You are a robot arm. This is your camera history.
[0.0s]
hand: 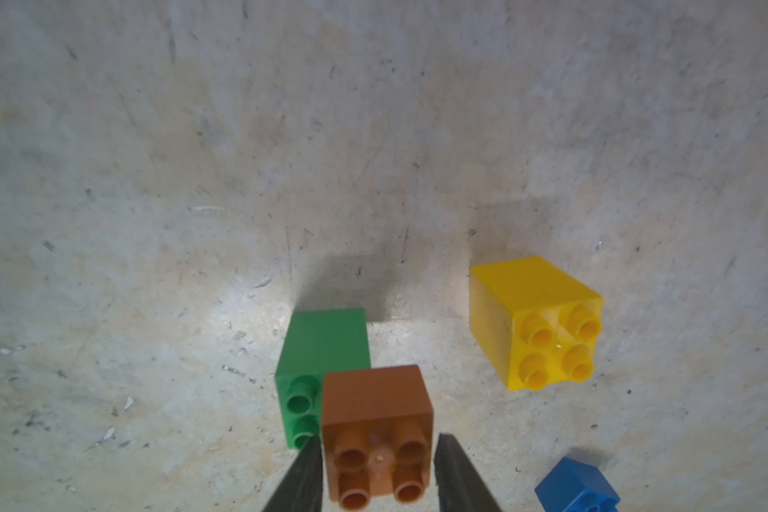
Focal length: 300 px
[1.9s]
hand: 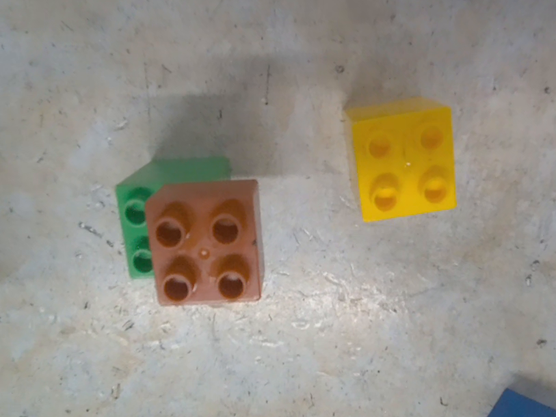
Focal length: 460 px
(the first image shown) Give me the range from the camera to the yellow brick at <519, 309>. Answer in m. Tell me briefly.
0.102 metres.

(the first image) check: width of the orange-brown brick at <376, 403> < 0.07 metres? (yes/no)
yes

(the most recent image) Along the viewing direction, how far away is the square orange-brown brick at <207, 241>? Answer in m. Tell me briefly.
The depth is 0.136 metres.

